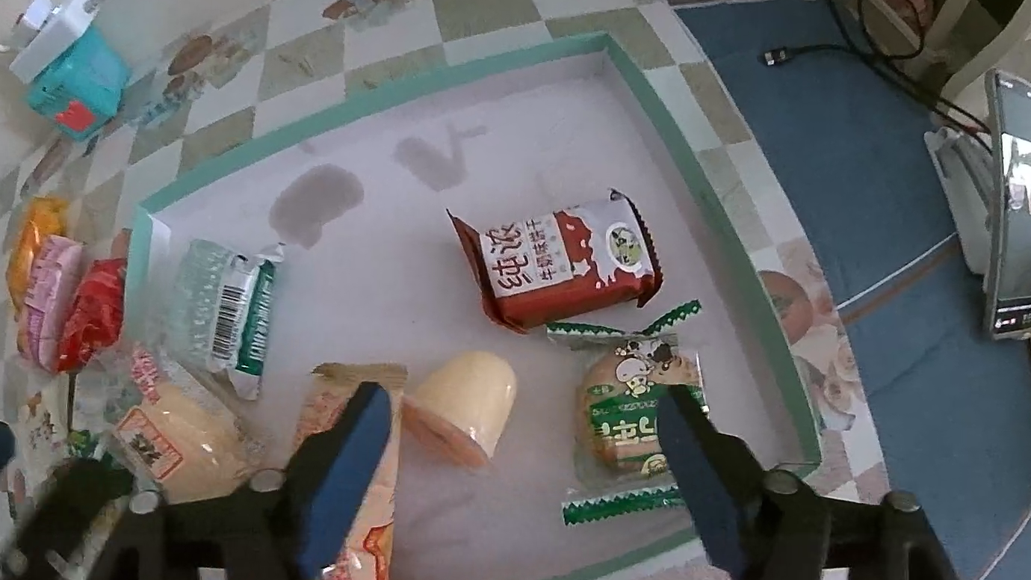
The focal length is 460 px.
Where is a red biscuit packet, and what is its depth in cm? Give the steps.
Pixel: (555, 262)
Edge pixels: (475, 274), (650, 234)
Span in the image = √((650 − 475)² + (274 − 234)²) = 180 px
True span ≈ 7.1 cm
Distance from the camera = focal length × true span / span in the image = 460 × 7.1 / 180 = 18.1 cm
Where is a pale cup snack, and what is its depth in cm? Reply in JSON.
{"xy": [470, 398], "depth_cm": 14.9}
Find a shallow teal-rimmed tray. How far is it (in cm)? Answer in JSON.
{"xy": [663, 118], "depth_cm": 20.2}
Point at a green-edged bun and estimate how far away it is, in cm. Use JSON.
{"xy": [630, 403], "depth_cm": 15.9}
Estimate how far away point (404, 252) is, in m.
0.209
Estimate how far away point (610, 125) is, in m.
0.228
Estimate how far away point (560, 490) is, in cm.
16.7
